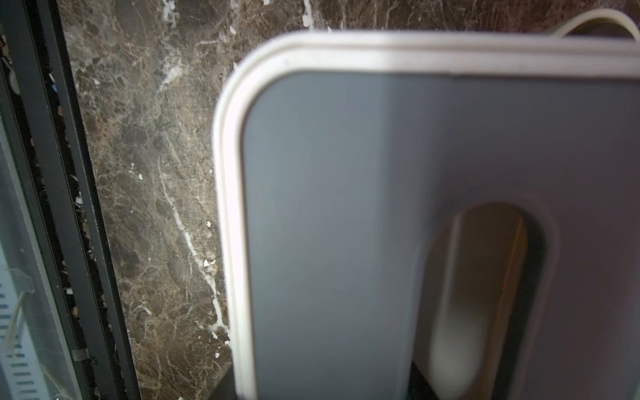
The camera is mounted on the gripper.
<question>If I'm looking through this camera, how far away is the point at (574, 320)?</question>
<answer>Somewhere near 6.3 cm.</answer>
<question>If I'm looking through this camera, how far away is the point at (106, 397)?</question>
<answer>Somewhere near 28.0 cm.</answer>
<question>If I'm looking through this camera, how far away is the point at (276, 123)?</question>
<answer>Somewhere near 4.9 cm.</answer>
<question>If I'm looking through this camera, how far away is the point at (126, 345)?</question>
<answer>Somewhere near 27.1 cm.</answer>
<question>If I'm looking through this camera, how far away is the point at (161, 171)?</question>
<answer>Somewhere near 23.8 cm.</answer>
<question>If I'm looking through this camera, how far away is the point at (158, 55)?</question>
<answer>Somewhere near 22.0 cm.</answer>
